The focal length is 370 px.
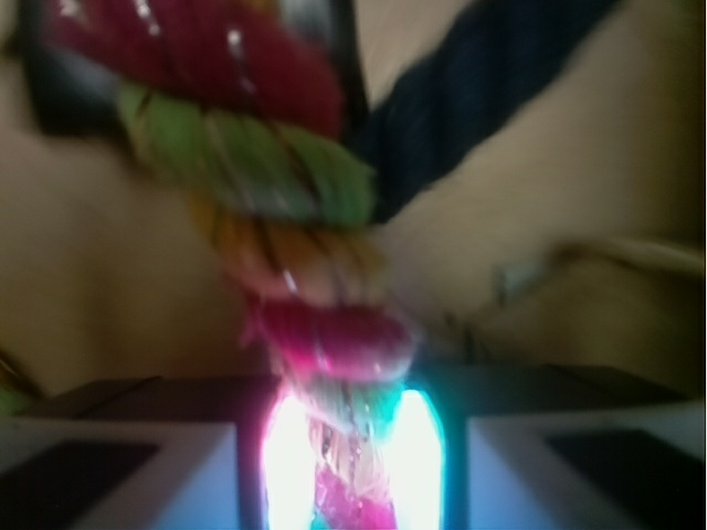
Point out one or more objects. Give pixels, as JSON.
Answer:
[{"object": "multicolored rope", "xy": [297, 220]}, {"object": "held rope", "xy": [486, 89]}]

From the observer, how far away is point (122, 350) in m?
0.08

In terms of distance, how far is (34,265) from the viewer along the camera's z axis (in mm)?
77

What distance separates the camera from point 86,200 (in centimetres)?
7.7
